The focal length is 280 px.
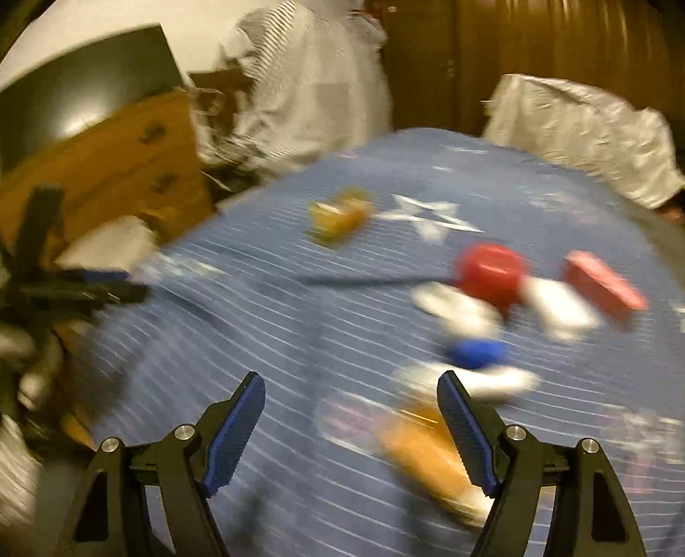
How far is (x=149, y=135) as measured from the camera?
0.663 metres

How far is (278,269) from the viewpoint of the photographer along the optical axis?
30.6 centimetres

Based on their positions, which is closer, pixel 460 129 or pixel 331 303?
pixel 331 303

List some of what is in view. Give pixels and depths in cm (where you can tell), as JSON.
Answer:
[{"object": "bed", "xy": [304, 447], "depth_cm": 16.4}, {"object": "yellow-brown wrapper", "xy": [337, 213], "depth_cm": 35.0}, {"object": "white star", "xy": [424, 216], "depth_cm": 40.8}, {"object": "orange packet", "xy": [424, 452], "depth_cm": 13.8}, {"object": "red box", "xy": [602, 286]}]

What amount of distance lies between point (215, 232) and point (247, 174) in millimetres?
787

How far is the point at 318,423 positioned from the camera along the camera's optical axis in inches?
6.99

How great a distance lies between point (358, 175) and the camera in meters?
0.552

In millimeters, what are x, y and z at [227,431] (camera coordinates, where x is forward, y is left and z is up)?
(70, 34, -44)

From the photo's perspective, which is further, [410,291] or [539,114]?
[539,114]

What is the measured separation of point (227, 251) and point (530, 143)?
140.2 centimetres

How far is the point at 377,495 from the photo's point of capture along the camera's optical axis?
13.5 centimetres

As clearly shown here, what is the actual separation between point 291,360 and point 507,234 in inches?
13.93

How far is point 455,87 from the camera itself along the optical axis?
183.8 centimetres

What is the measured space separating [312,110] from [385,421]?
1.366 meters

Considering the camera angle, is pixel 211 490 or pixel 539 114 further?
pixel 539 114

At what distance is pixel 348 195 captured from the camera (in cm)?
37.5

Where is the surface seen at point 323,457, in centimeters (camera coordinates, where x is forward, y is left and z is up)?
(15.8, 1.3, -11.5)

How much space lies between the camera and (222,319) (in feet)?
0.795
